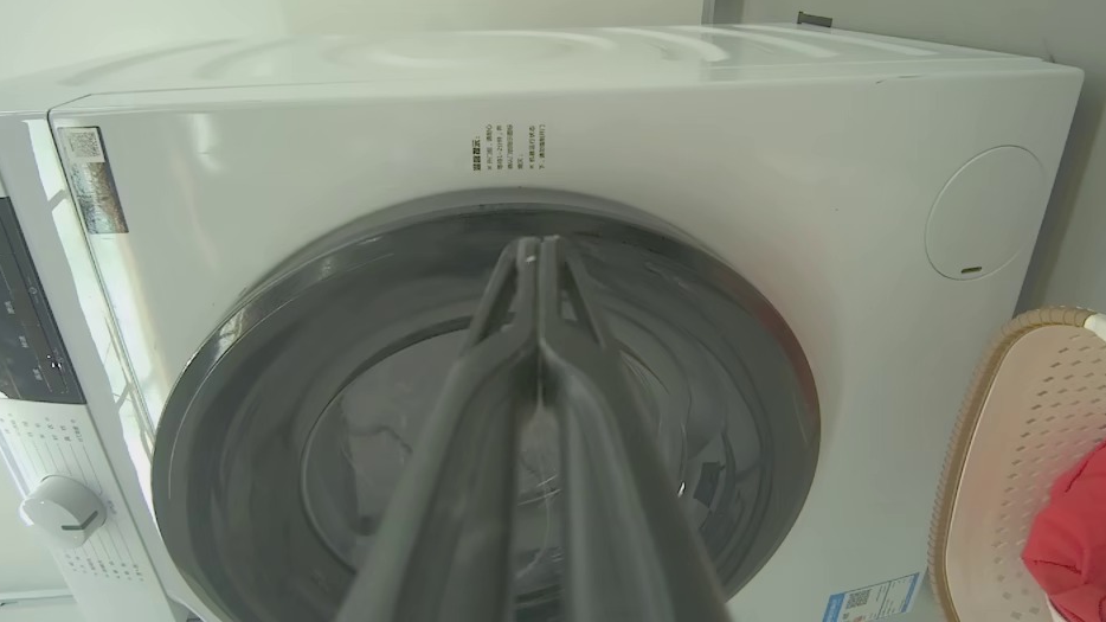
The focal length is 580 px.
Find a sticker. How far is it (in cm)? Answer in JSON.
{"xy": [509, 146], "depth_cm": 37.5}
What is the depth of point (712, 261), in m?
0.40
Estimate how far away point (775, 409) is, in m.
0.47
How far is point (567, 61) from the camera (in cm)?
46.0
